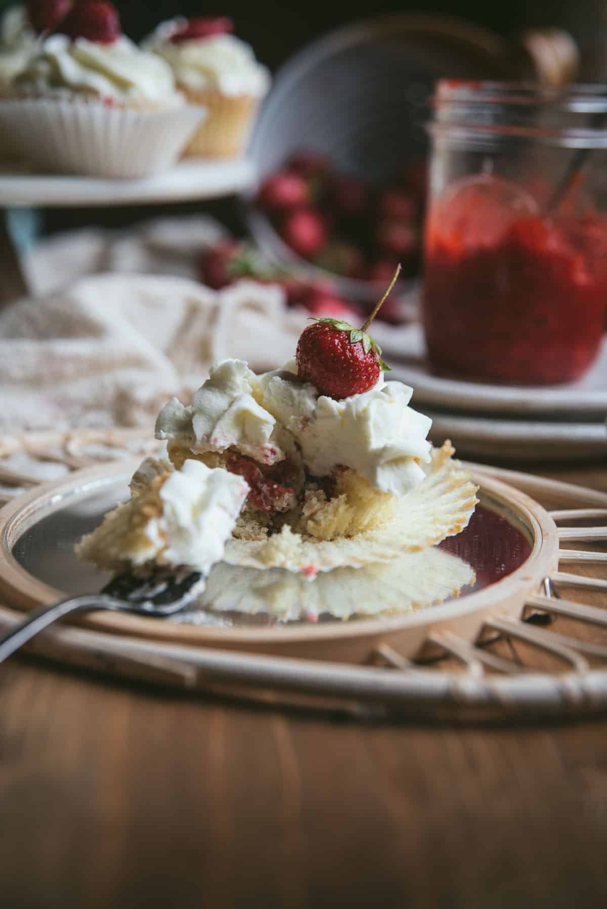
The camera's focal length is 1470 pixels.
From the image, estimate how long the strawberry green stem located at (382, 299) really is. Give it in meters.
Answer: ~0.017 m
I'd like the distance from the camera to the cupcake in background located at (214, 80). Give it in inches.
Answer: ~25.0 in
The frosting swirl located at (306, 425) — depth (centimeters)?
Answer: ~34.2 cm
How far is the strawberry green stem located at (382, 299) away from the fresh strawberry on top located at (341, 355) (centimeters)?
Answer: ~1.7 cm
